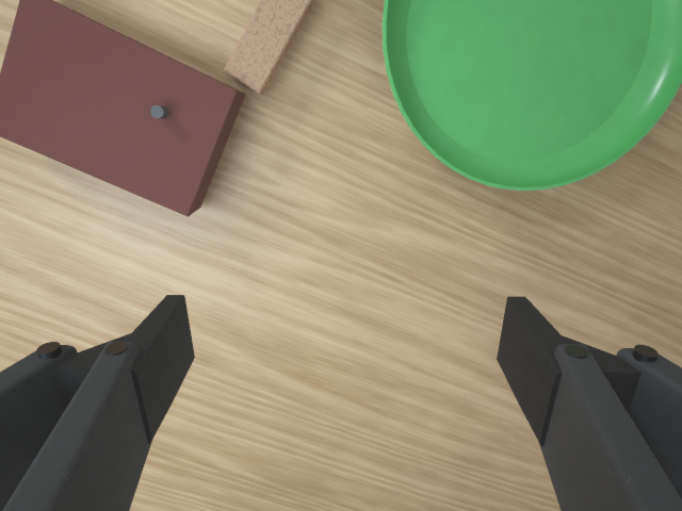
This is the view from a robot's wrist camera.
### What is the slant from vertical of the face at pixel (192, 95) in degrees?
90°

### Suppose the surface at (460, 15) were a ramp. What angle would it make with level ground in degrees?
0°

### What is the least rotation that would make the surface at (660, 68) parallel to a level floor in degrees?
40°

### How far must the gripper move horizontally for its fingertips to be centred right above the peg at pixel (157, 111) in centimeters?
10.4 cm

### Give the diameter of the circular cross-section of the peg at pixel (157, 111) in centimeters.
0.6 cm

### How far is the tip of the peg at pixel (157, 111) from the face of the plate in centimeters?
0.9 cm

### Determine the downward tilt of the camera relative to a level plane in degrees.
74°

